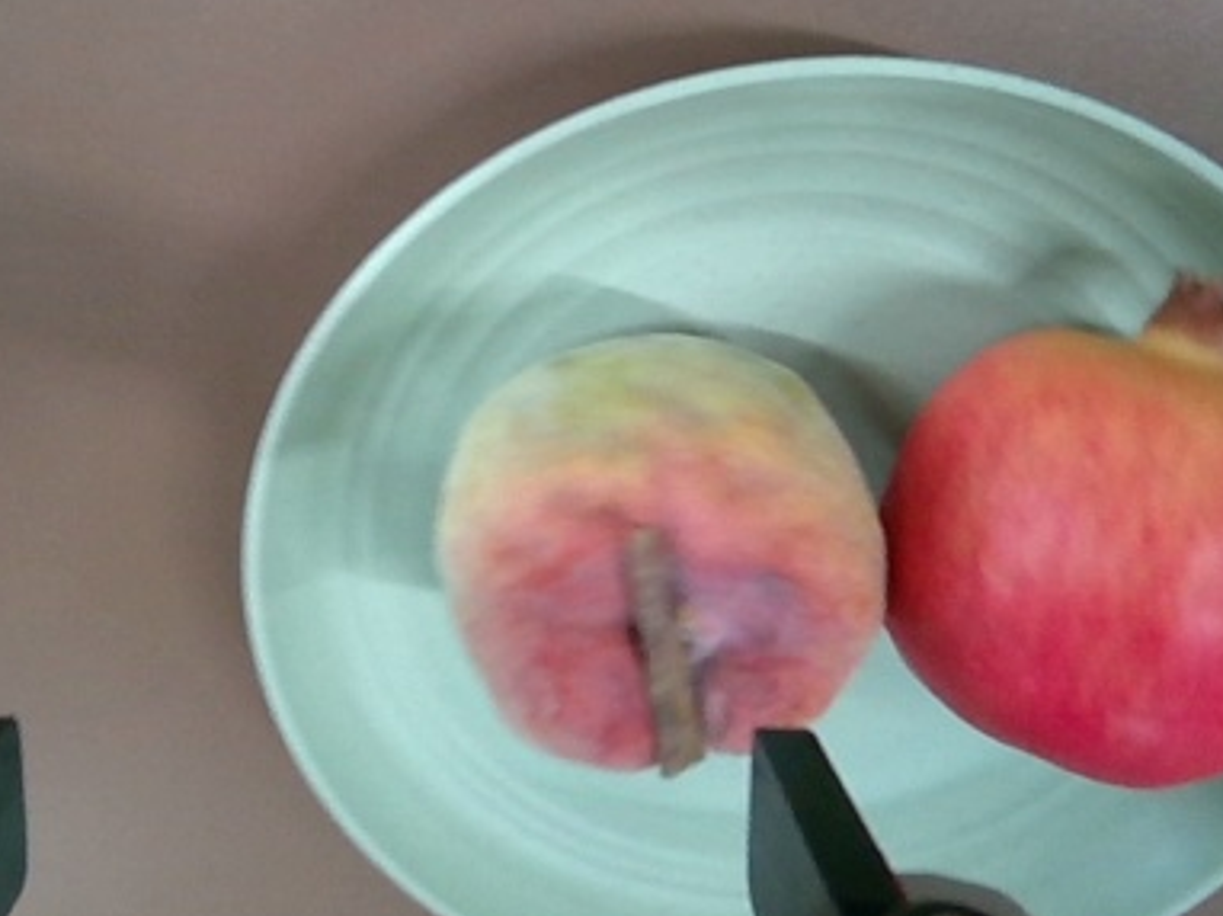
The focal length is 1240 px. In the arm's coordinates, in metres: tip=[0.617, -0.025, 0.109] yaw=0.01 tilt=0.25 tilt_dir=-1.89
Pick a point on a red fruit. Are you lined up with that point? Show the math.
Red fruit: at (1134, 536)
Going straight down, the gripper lands at: (441, 527)
Error right in the image ~ 0.114 m
Error up in the image ~ 0.008 m
Image right, in the arm's axes = (cos(yaw), sin(yaw)) = (cos(0.01), sin(0.01)) = (1.000, 0.010)
Image up, in the arm's axes = (-sin(yaw), cos(yaw)) = (-0.010, 1.000)
Move = error right * image right + error up * image up = 0.114 * (1.000, 0.010) + 0.008 * (-0.010, 1.000) = (0.114, 0.009) m
New position = tip + move = (0.617, -0.025) + (0.114, 0.009) = (0.731, -0.016) m
Length of the move = sqrt(0.114**2 + 0.009**2) = 0.114 m
Lined up (within 0.02 m)? 0.114 >= 0.02, so no
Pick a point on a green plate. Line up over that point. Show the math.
Green plate: at (859, 219)
Going straight down, the gripper lands at: (441, 527)
Error right in the image ~ 0.077 m
Error up in the image ~ 0.044 m
Image right, in the arm's axes = (cos(yaw), sin(yaw)) = (cos(0.01), sin(0.01)) = (1.000, 0.010)
Image up, in the arm's axes = (-sin(yaw), cos(yaw)) = (-0.010, 1.000)
Move = error right * image right + error up * image up = 0.077 * (1.000, 0.010) + 0.044 * (-0.010, 1.000) = (0.077, 0.045) m
New position = tip + move = (0.617, -0.025) + (0.077, 0.045) = (0.694, 0.020) m
Length of the move = sqrt(0.077**2 + 0.045**2) = 0.089 m
Lined up before the move (within 0.02 m)? 0.089 >= 0.02, so no
